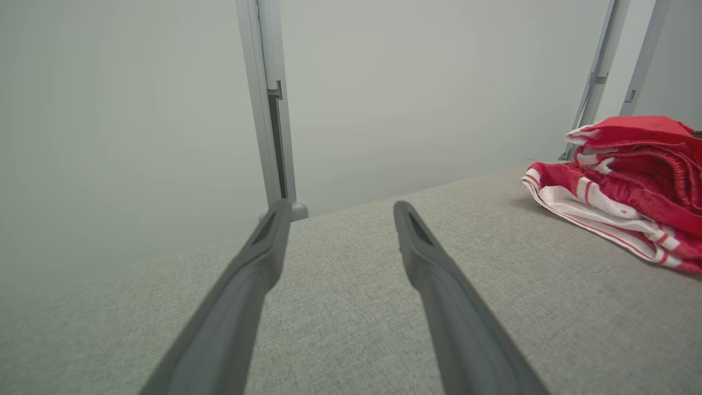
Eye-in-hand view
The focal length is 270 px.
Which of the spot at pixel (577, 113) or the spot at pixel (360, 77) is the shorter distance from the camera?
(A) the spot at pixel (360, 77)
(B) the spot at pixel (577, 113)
A
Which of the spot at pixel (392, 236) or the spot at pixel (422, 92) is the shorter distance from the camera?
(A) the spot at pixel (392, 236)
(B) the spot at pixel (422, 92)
A
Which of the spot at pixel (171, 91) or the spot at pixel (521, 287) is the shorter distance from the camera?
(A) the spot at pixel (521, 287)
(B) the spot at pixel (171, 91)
A
